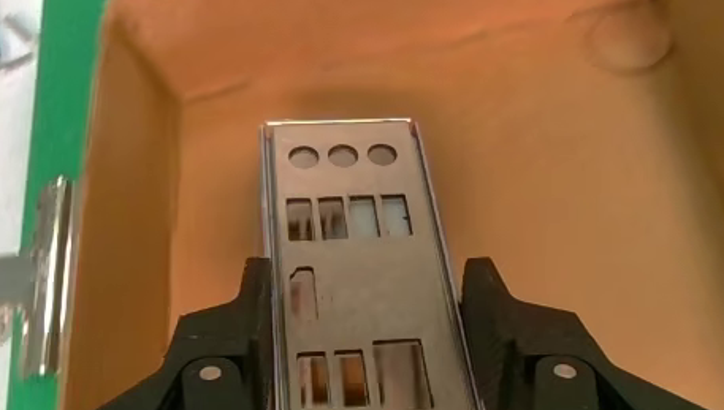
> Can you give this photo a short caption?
Gripper holding a metallic panel over a cardboard box
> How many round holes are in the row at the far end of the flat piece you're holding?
Three round holes.
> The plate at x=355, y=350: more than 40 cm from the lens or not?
Nope
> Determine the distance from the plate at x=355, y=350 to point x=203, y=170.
11.6 cm
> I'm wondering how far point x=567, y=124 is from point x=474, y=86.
3.4 cm
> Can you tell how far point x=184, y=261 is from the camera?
23.1 cm
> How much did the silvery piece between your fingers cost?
I can't tell its price from a photo.
